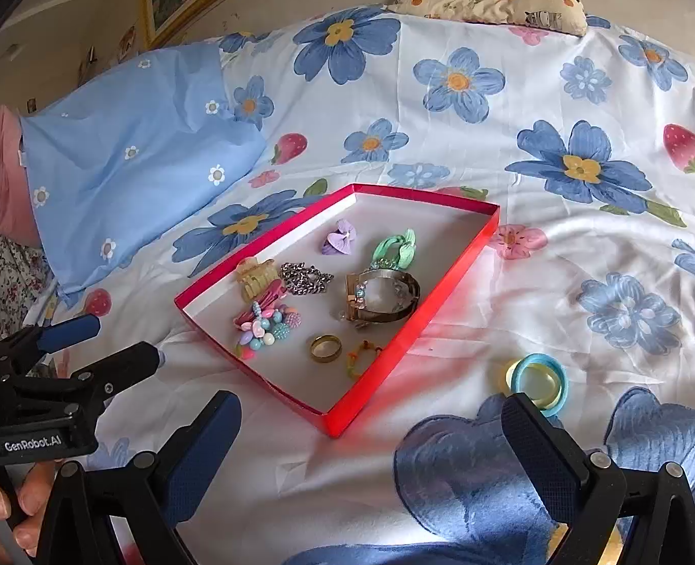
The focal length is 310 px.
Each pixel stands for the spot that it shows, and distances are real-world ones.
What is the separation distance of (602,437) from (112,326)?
547mm

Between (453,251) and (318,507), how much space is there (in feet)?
0.82

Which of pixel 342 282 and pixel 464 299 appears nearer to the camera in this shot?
pixel 464 299

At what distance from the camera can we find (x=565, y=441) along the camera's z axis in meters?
0.06

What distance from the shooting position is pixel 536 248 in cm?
28.8

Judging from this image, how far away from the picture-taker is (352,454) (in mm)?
142

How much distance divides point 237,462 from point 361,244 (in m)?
0.25

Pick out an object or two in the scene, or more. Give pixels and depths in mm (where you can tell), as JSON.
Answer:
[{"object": "watch", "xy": [383, 295], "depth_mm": 256}, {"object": "red tray", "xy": [457, 272], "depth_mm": 240}, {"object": "silver chain", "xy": [306, 278]}, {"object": "gold ring", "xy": [326, 347]}]

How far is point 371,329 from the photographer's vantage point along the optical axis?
0.754ft

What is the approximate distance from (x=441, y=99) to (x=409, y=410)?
1.948 feet

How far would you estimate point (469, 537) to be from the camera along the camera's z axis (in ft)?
0.29

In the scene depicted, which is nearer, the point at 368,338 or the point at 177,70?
the point at 368,338

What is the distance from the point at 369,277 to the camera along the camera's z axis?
0.27 meters

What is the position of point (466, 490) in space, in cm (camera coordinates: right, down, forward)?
(4.8, 8.6, 10.2)

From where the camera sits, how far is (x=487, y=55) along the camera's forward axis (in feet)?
1.49

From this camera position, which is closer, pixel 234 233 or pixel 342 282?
pixel 342 282

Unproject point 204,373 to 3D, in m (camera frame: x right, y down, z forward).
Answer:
(-0.112, 0.069, 0.219)

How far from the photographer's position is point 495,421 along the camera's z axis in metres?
0.14
